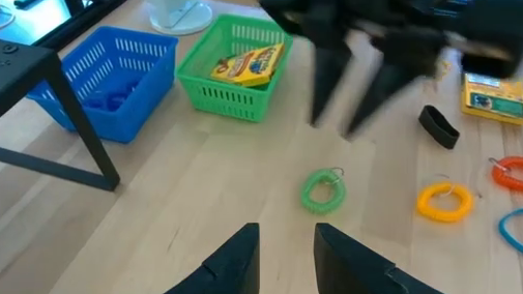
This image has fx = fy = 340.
- In a left-right mirrored copy of this photo, which side shows the orange coil, left or right?
- left
- Sideways bump of the orange coil with the gripper: trailing edge is left or right, camera view?
- left
